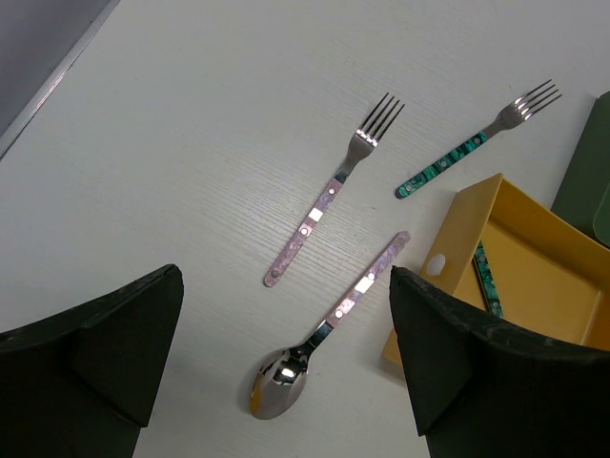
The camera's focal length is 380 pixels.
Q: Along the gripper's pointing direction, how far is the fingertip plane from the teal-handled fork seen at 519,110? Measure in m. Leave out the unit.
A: 0.282
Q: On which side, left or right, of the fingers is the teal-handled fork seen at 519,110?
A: right
